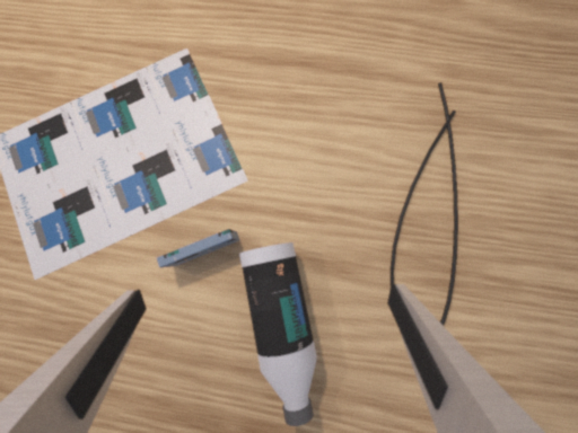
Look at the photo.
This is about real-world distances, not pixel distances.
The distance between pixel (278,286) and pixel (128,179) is 24.8 cm.
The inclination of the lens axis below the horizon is 81 degrees.
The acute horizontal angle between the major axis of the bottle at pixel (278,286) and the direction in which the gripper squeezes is 80 degrees.
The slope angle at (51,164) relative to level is 0 degrees.
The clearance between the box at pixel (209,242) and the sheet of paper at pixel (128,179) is 4.9 cm.
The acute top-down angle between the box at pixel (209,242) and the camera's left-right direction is 22 degrees.
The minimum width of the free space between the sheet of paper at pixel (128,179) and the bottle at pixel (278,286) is 8.6 cm.
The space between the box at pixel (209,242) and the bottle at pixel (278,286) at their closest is 1.8 cm.
